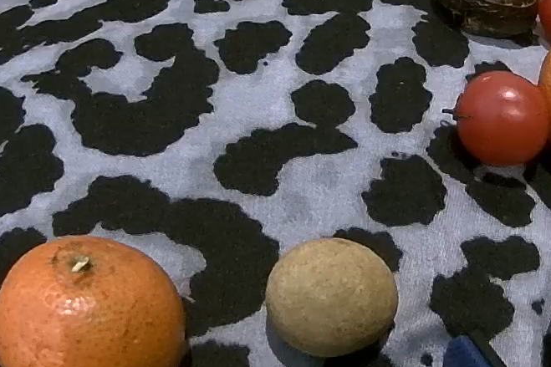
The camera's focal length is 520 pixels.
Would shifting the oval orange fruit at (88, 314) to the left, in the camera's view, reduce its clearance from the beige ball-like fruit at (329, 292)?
No
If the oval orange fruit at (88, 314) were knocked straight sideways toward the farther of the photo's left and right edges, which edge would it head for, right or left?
Right
